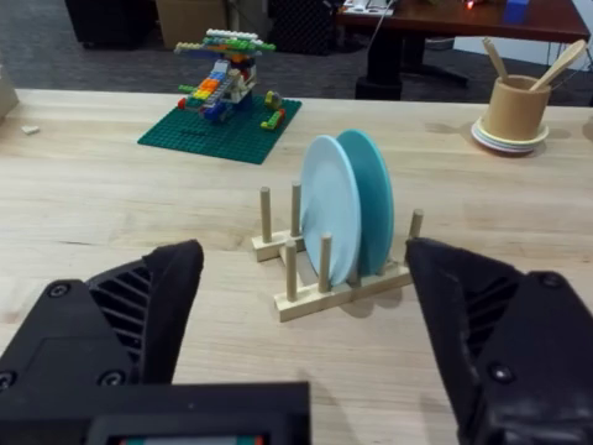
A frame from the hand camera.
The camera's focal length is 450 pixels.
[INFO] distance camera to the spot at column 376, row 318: 34.8 cm
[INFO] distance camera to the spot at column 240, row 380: 31.2 cm
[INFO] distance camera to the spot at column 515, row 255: 39.8 cm
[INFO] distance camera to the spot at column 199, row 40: 309.6 cm
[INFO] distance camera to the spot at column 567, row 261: 39.2 cm
